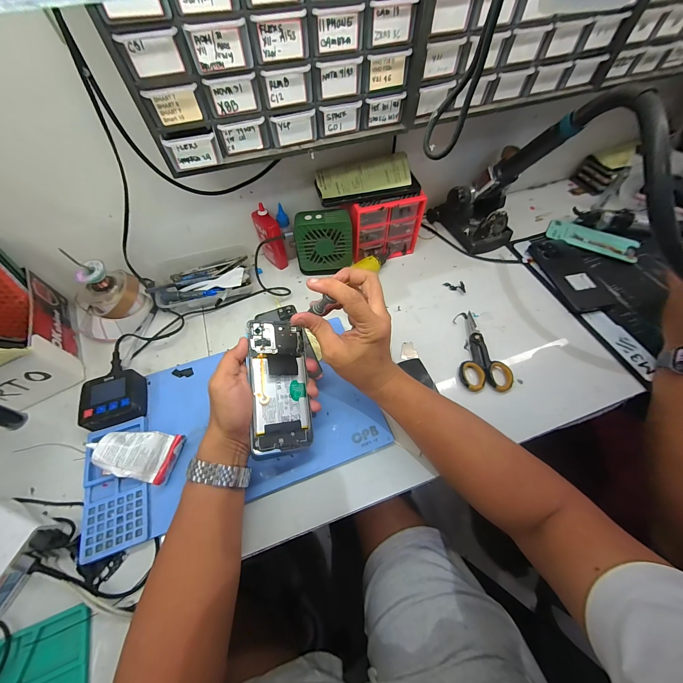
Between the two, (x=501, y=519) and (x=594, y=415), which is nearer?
(x=501, y=519)

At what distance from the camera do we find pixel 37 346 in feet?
1.251

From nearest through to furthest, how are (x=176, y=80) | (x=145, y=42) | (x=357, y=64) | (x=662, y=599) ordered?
(x=662, y=599) → (x=145, y=42) → (x=176, y=80) → (x=357, y=64)

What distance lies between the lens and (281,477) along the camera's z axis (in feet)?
1.191

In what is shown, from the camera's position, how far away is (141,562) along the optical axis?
0.324 meters

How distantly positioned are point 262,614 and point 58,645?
0.528 m

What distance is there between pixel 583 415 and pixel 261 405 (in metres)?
0.445

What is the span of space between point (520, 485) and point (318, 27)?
1.612 ft

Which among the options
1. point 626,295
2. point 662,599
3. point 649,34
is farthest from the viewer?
point 626,295

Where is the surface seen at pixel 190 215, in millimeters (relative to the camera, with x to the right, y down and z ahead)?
(-252, -209, 479)

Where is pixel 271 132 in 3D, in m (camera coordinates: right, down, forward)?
(-0.078, -0.234, 0.321)

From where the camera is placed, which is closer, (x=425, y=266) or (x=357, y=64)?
(x=357, y=64)

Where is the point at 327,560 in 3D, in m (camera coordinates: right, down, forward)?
(-0.046, 0.725, 0.952)

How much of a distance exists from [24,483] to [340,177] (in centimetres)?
61.8

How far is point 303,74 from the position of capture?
0.292 meters

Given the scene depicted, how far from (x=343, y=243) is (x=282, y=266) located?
5.35 inches

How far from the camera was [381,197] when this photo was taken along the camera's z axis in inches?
18.96

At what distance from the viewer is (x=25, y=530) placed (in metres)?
0.313

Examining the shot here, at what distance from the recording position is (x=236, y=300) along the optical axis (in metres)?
0.524

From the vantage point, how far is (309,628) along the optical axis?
79.2 centimetres

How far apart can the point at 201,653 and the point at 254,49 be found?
548mm

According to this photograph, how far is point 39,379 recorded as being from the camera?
397 millimetres

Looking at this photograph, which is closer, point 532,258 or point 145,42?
point 145,42
